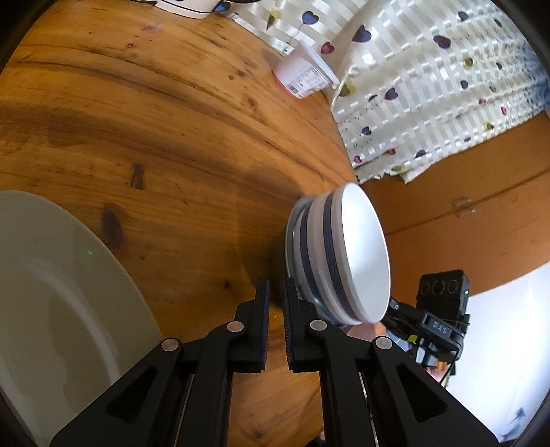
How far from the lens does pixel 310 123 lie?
0.366 metres

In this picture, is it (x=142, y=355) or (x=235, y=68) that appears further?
(x=235, y=68)

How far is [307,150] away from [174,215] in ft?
0.802

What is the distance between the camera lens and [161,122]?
0.446 ft

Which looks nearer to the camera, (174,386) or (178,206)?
(174,386)

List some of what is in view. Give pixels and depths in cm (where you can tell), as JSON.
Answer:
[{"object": "round wooden table", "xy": [172, 120], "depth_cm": 14.4}, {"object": "large white plate", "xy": [52, 292]}, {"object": "tipped yoghurt cup", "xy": [303, 77], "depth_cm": 30.7}, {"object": "heart-patterned cloth", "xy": [430, 86]}]

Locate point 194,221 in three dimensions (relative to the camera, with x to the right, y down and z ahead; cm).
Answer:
(-5.5, -0.6, 14.0)

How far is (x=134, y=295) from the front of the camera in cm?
7.1

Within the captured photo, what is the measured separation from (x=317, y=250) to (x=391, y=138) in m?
0.944

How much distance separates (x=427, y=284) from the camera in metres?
0.247

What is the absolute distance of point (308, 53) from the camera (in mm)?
266

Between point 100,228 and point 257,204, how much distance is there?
0.133m

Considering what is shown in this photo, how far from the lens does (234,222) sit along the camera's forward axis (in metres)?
0.166

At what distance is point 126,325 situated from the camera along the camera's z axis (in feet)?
0.215

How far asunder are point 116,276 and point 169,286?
0.049 m

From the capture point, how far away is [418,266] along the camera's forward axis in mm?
821

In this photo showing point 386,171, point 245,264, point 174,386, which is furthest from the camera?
point 386,171

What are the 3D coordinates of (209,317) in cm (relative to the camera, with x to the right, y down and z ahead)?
(-4.2, 5.8, 12.7)
